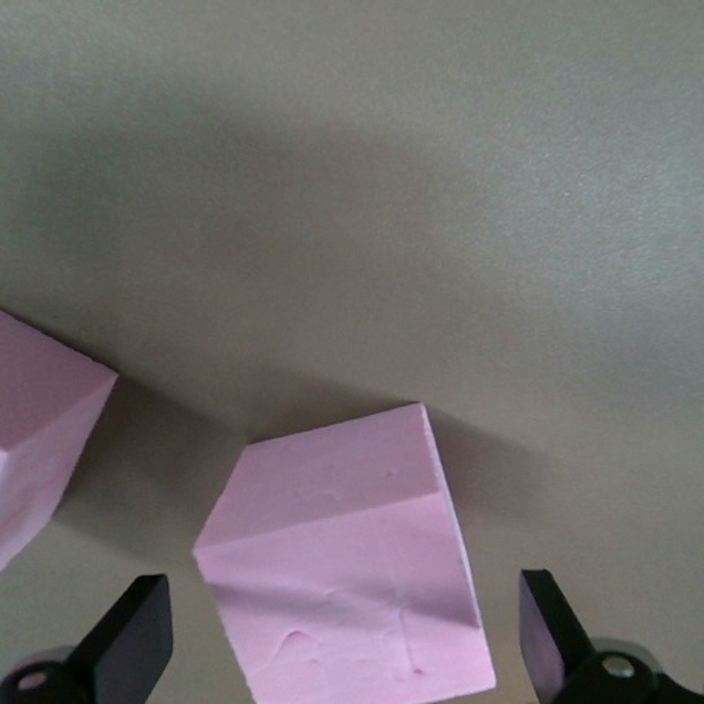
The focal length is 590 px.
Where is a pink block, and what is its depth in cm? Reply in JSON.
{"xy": [331, 554], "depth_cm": 14.1}
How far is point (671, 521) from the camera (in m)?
0.205
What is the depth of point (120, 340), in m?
0.186
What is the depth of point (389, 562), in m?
0.141
